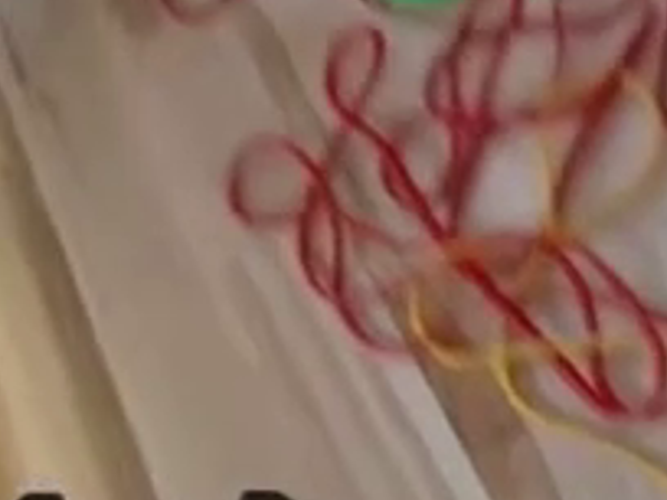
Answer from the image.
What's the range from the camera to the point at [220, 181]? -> Roughly 0.321 m.
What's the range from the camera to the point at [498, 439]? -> Roughly 0.259 m.
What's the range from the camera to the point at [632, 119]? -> Roughly 0.267 m.
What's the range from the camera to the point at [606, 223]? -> Roughly 0.262 m.
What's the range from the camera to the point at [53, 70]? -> Roughly 0.373 m.
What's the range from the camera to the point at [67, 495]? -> Roughly 0.316 m.
